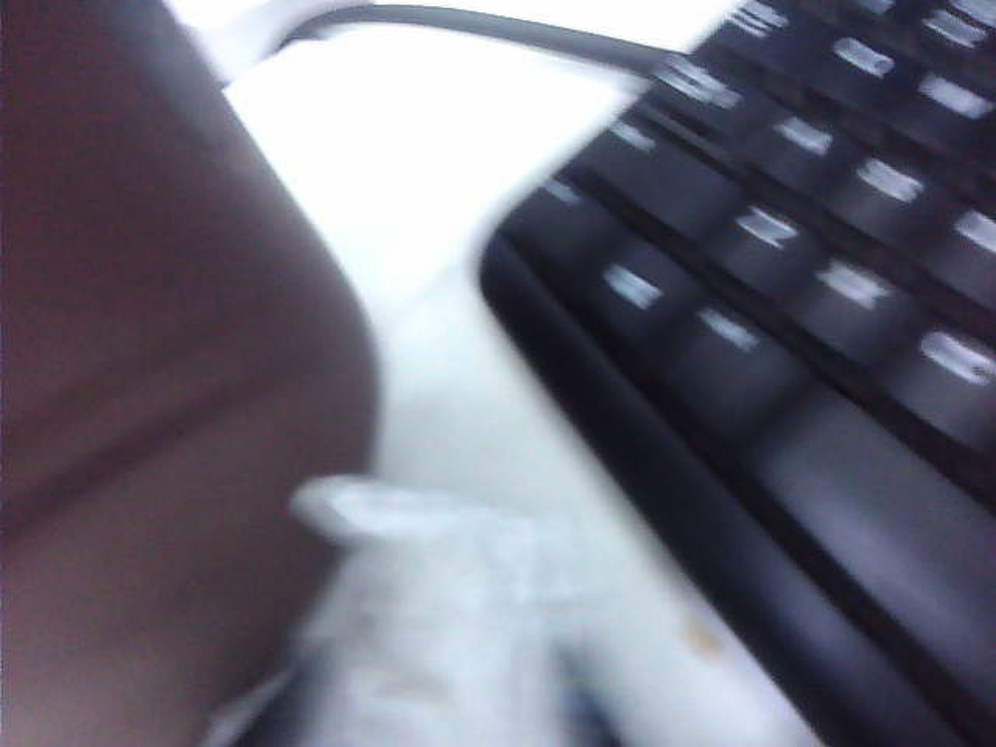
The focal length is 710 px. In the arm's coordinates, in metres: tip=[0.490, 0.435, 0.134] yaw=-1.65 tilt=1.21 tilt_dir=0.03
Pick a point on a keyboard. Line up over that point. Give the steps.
Keyboard: pixel (744, 288)
Spot straight below the gripper: (499, 694)
Offset right in the picture: about 0.049 m
Offset up in the picture: about 0.059 m
Picture right, in the arm's axes = (cos(yaw), sin(yaw)) = (cos(-1.65), sin(-1.65)) = (-0.079, -0.997)
Picture up, in the arm's axes = (-sin(yaw), cos(yaw)) = (0.997, -0.079)
Move = offset right * picture right + offset up * picture up = 0.049 * (-0.079, -0.997) + 0.059 * (0.997, -0.079) = (0.055, -0.054) m
Target = tip + move = (0.490, 0.435) + (0.055, -0.054) = (0.545, 0.381) m
Length of the move = sqrt(0.055^2 + (-0.054)^2) = 0.077 m
Already lined up (within 0.02 m)? 0.077 >= 0.02, so no
